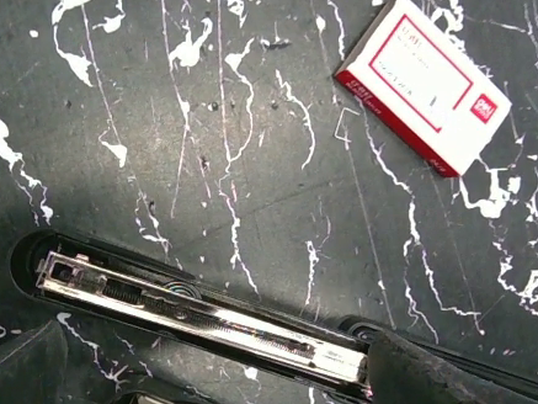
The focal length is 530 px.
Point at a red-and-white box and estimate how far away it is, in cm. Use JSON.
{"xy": [420, 84], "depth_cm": 21.5}
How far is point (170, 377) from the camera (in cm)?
22.0
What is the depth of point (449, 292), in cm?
24.3
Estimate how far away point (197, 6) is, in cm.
20.3
